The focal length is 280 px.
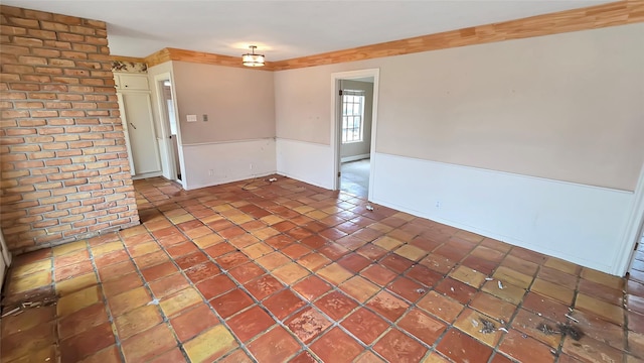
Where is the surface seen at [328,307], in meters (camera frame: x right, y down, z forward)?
(0.05, 0.99, 2.24)

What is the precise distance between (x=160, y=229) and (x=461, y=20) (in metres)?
4.21

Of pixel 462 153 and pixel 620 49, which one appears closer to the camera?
pixel 620 49

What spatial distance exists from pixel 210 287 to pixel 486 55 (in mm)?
3698

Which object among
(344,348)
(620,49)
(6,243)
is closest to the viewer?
(344,348)

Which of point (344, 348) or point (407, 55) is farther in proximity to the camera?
point (407, 55)

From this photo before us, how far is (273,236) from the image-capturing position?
11.3 ft

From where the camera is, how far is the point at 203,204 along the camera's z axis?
4.51 meters

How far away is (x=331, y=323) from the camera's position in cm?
209

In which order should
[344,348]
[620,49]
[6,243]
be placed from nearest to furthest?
1. [344,348]
2. [620,49]
3. [6,243]

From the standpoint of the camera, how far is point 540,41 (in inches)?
110

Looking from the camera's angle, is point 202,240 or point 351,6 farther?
point 202,240

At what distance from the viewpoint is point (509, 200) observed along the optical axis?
10.7 ft

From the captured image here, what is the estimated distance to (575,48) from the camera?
263cm

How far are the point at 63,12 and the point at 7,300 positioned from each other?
2689mm

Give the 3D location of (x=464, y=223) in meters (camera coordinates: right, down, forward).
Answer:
(1.85, 0.54, 3.68)

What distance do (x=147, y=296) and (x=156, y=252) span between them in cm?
79

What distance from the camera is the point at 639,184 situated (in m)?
2.51

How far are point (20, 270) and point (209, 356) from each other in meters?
2.38

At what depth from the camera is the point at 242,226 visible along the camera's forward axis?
12.2 ft

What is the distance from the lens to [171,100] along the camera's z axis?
5402 millimetres

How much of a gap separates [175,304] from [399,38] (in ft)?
12.7

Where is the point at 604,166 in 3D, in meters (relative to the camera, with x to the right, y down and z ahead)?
(2.64, -0.14, 2.65)
